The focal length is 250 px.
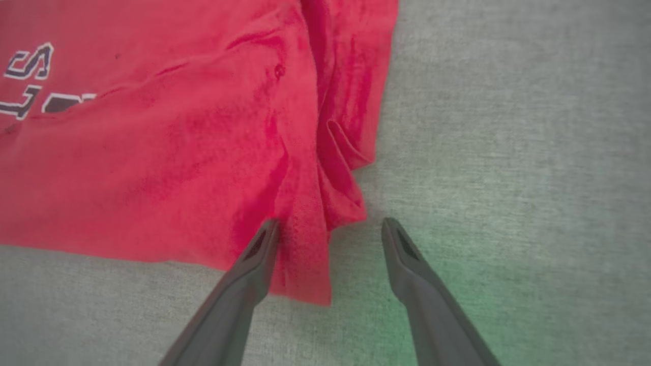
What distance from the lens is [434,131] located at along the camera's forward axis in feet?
0.358

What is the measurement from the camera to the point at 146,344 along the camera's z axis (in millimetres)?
133

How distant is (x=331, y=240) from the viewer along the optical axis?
0.365 feet

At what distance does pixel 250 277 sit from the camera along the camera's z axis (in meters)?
0.076

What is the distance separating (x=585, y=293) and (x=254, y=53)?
174 mm

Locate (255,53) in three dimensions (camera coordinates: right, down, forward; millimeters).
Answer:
(-34, -63, 120)

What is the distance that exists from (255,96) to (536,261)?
0.140 metres

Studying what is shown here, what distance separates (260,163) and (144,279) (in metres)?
0.092

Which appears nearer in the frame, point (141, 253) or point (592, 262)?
point (592, 262)

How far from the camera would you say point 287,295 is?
0.114 meters

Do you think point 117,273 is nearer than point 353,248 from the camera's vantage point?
No

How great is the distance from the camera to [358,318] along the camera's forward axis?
0.107 meters

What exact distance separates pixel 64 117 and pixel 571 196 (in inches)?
10.34

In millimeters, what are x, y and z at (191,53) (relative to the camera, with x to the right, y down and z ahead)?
(-71, -69, 131)

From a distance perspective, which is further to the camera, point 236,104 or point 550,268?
point 236,104

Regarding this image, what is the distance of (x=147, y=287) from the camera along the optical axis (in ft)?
0.431

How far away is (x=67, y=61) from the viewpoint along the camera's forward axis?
0.493 ft

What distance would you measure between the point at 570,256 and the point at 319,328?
10.7 cm

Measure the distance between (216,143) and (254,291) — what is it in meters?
0.078

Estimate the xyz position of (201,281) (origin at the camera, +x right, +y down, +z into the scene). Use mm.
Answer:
(-62, 49, 124)

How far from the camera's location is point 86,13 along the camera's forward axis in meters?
0.155
